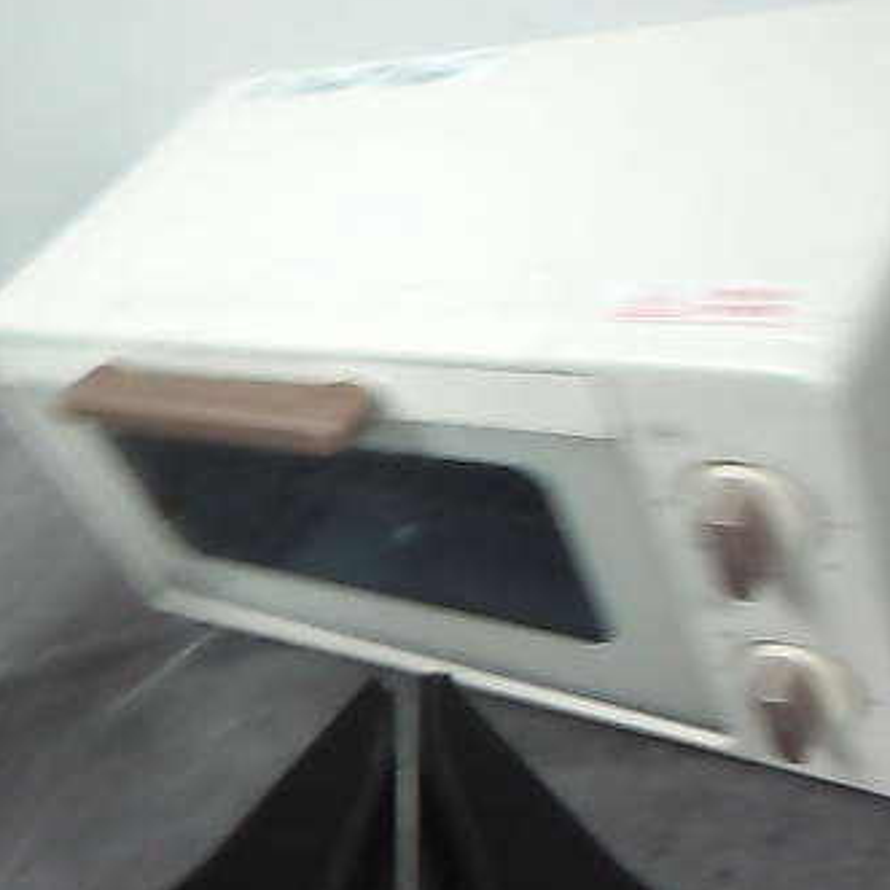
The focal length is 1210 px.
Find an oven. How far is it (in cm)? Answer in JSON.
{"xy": [595, 321], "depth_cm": 33.6}
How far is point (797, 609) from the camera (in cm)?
34.9
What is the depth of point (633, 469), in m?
0.345
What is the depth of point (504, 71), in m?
0.491
